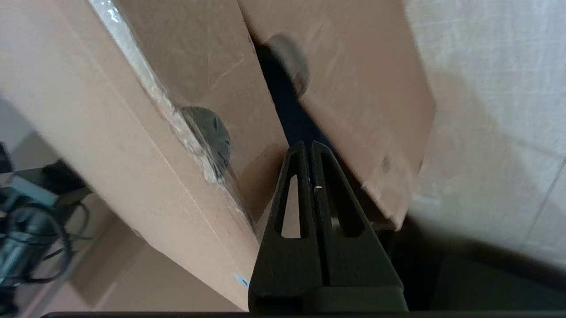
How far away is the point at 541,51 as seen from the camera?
0.610 ft

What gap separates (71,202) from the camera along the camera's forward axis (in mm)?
381

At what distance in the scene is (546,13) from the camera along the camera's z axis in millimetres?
169
